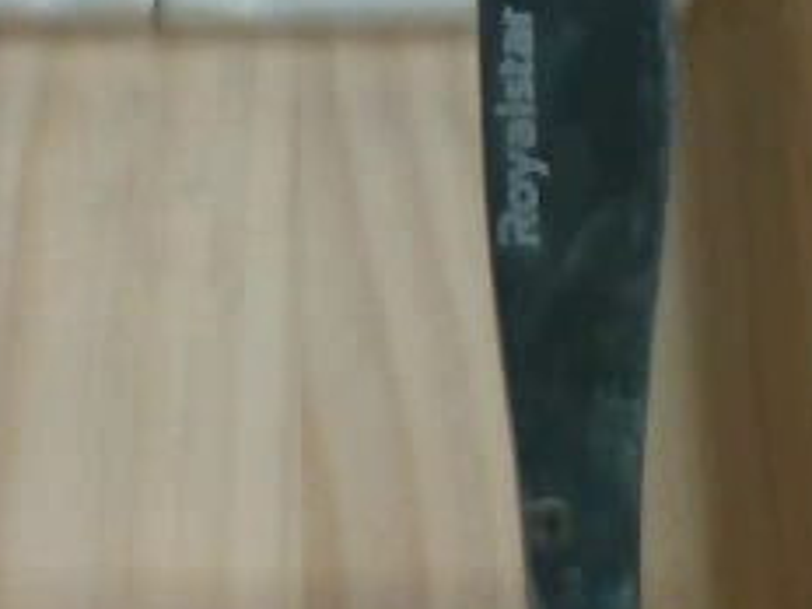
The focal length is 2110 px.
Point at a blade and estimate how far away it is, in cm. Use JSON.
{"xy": [575, 22], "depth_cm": 17.8}
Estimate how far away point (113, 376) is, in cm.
43.1
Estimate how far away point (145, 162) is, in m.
0.447
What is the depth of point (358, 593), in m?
0.416
